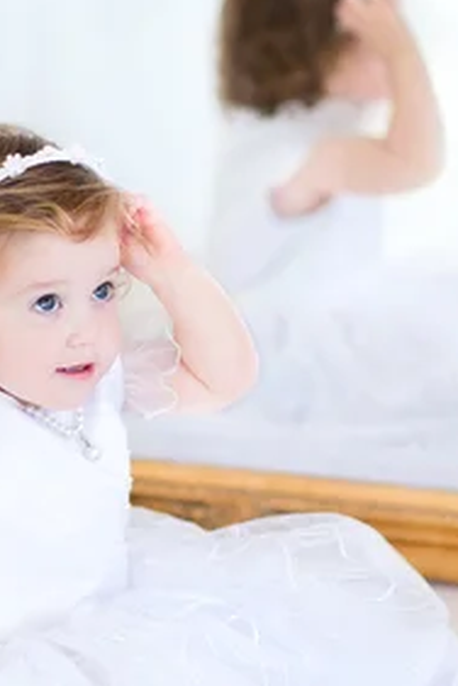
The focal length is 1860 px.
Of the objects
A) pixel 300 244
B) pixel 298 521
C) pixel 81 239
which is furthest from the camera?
pixel 300 244

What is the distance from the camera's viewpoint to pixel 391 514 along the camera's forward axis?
2.04m

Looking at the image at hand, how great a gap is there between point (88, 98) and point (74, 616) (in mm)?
789

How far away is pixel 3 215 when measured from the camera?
1420 millimetres

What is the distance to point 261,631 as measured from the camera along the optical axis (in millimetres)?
1499

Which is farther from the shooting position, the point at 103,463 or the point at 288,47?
the point at 288,47

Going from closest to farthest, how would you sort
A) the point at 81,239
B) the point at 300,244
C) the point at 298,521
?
the point at 81,239, the point at 298,521, the point at 300,244

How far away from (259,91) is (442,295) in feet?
0.98

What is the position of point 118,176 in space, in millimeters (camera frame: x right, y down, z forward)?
(-125, -189, 2112)

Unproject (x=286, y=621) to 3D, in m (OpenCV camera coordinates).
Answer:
(0.05, 0.23, 1.52)

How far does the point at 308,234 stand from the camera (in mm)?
2044

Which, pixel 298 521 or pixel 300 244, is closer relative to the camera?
pixel 298 521

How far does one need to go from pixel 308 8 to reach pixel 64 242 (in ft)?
2.24

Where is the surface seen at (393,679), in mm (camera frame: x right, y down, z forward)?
(130, 267, 1476)

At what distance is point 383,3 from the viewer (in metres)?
1.98

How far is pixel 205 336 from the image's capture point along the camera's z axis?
1600 mm

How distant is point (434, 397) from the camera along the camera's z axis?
6.64 ft

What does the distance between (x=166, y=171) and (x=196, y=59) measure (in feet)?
0.42

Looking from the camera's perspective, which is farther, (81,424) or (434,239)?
(434,239)

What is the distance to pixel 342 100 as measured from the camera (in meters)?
2.01

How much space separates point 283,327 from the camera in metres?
2.07

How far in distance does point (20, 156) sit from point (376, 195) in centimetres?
65

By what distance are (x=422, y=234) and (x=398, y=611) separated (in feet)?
1.77
